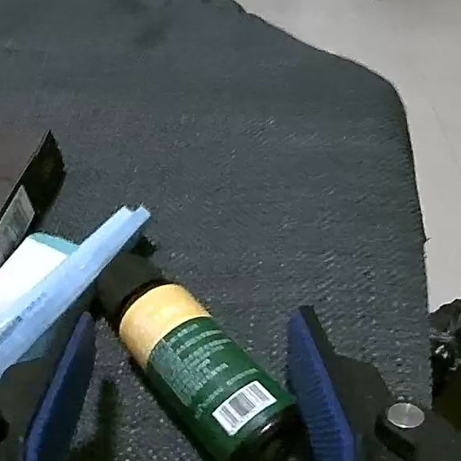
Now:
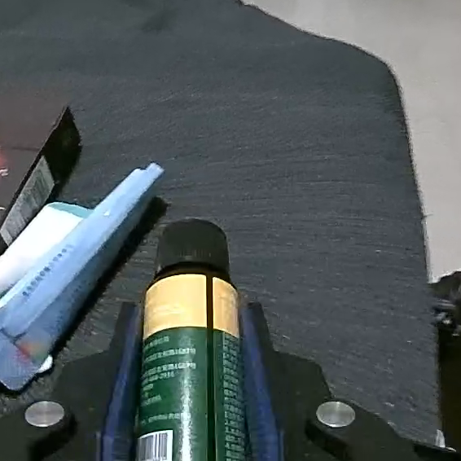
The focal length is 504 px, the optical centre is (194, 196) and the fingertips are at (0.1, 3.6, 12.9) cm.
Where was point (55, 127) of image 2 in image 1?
[35, 155]
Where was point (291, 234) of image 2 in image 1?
[281, 272]
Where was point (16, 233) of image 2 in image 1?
out of view
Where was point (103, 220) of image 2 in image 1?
[80, 270]
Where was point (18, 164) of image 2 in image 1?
out of view
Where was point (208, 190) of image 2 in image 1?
[197, 226]
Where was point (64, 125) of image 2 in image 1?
[46, 151]
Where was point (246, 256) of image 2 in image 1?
[234, 296]
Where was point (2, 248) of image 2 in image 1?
out of view
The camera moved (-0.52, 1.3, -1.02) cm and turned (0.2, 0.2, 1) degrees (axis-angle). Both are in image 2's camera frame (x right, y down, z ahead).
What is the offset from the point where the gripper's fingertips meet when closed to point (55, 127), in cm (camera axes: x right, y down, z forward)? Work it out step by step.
Match in image 1: (35, 155)
Lens distortion: small
Corrected for the turn = (35, 155) rotated by (-0.2, -0.2, -1) degrees = (32, 160)
Parallax in y = 160 − 127 = 33 px
Pixels from centre = 160 − 196 = -36 px
Depth = (focal length × move down − pixels from centre × move ahead) / parallax = (504 × 1.3 − (-36) × (-1.02)) / 33 = (655.2 − 36.72) / 33 = 618.48 / 33 = 18.7 cm
Right of the camera ≈ -5.3 cm
Down from the camera ≈ -2.7 cm
From the fingertips = (right, down, depth) − fingertips = (-5.3, -2.7, 18.7) − (0.1, 3.6, 12.9) = (-5.4, -6.3, 5.8) cm
Between the fingers? no
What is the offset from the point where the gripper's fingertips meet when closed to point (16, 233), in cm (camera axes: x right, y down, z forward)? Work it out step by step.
Match in image 1: out of view, so can't triangulate
Depth by eye ≈ 16.0 cm
Right of the camera ≈ -5.9 cm
Down from the camera ≈ 1.2 cm
From the fingertips = (right, down, depth) − fingertips = (-5.9, 1.2, 16.0) − (0.1, 3.6, 12.9) = (-6.0, -2.4, 3.1) cm
Between the fingers? no
